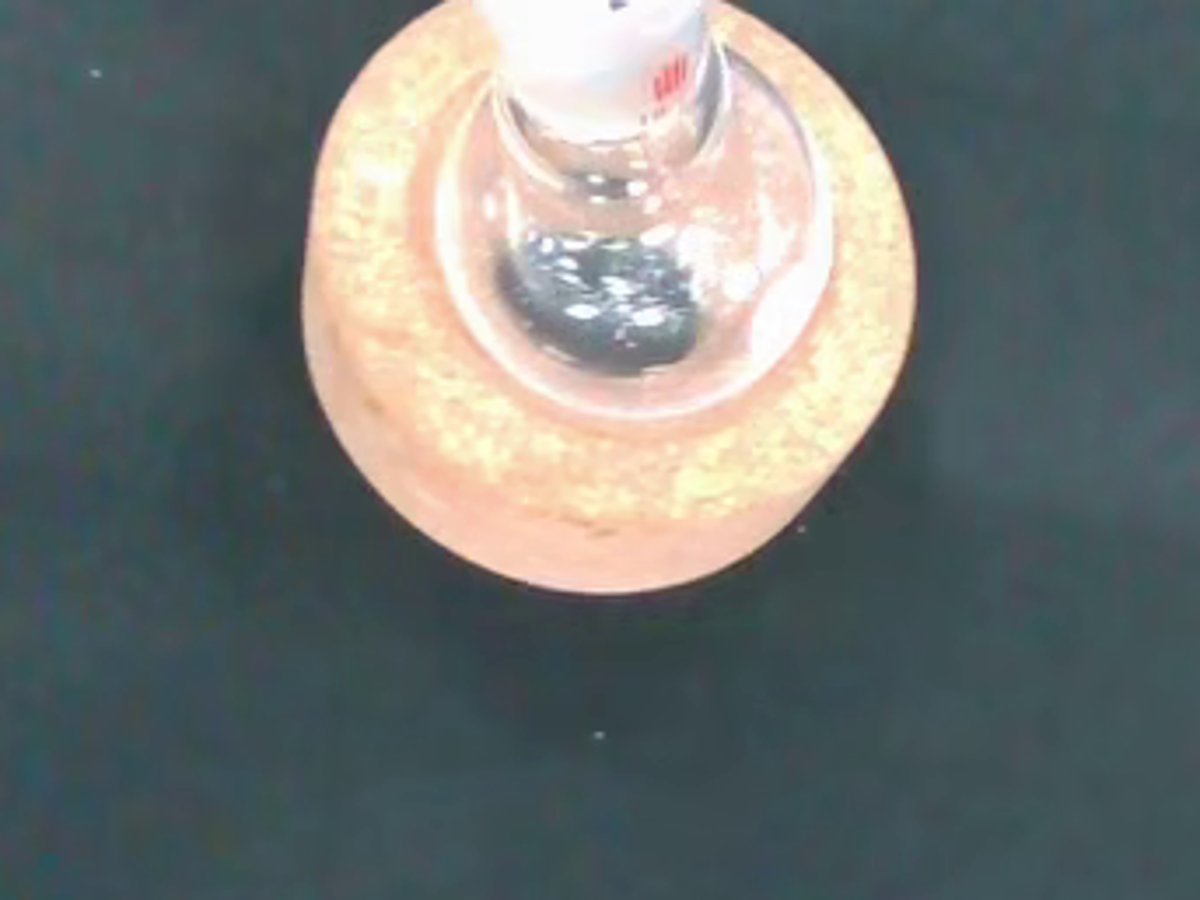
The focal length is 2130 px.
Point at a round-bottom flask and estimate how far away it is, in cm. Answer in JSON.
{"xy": [631, 190], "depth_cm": 25.3}
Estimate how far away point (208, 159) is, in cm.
29.3
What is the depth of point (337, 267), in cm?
26.0
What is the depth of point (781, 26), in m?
0.323
